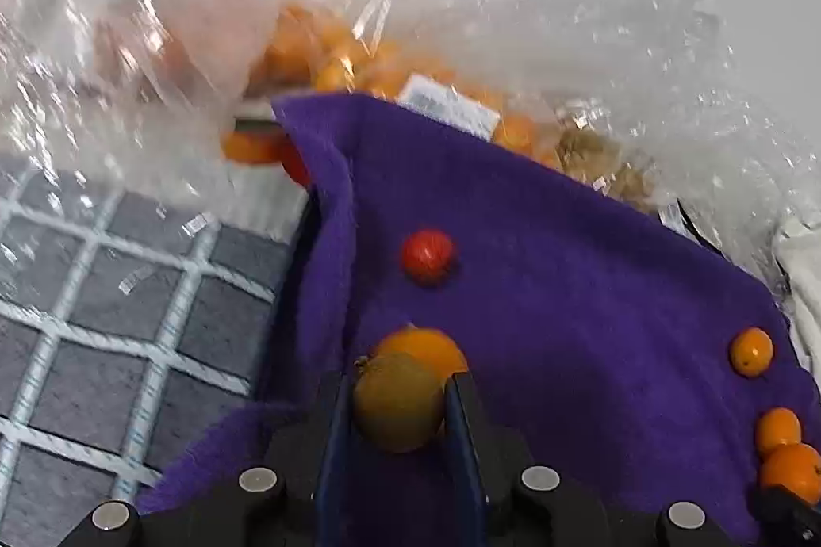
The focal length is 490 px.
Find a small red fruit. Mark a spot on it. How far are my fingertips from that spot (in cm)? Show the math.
Where the fingertips would meet: pixel (395, 390), depth ≈ 13.1 cm
Small red fruit: pixel (428, 256), depth ≈ 19.4 cm
Forward = object depth - fingertip depth = 19.4 - 13.1 = 6.3 cm
Right of the fingertips ≈ 1.3 cm
Down from the fingertips ≈ -3.7 cm
Total distance = √(forward² + right² + down²) = √(6.3² + 1.3² + (-3.7)²) = 7.4 cm
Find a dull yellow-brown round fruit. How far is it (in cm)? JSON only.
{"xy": [398, 404], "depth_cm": 11.1}
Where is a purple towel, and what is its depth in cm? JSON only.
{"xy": [563, 284], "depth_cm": 24.5}
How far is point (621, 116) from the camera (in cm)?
31.6
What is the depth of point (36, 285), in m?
0.139
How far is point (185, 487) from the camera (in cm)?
9.1
